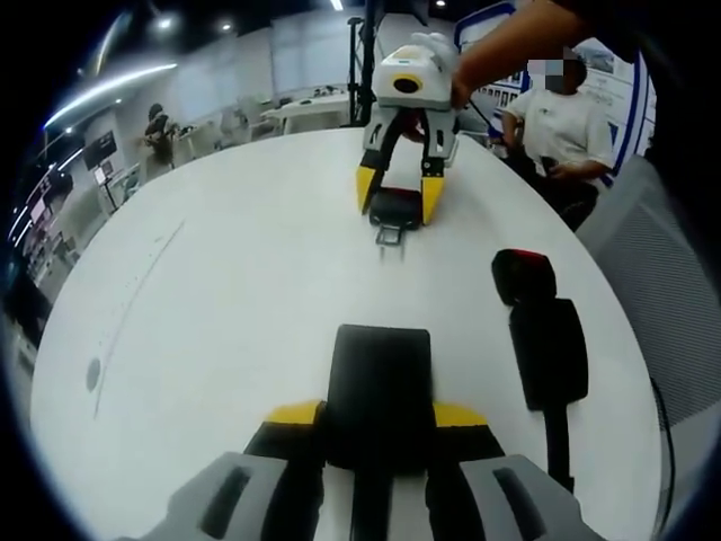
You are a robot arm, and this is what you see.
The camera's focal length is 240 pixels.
> Report the depth value at the surface at (455, 293).
0.174 m
> Given 0.5 m, is the surface at (192, 214) nearer the camera than that? Write 1 for yes and 0 for no.
1
> Camera distance of the surface at (282, 422)?
0.082 m
> Need the farther of the surface at (326, 219) and the surface at (434, 287) from the camera.
The surface at (326, 219)
> How far back from the lens is the surface at (231, 436)?
0.102 m
> Is the separation between the surface at (477, 247) and the camera under 0.45 m? Write 1 for yes and 0 for no.
1
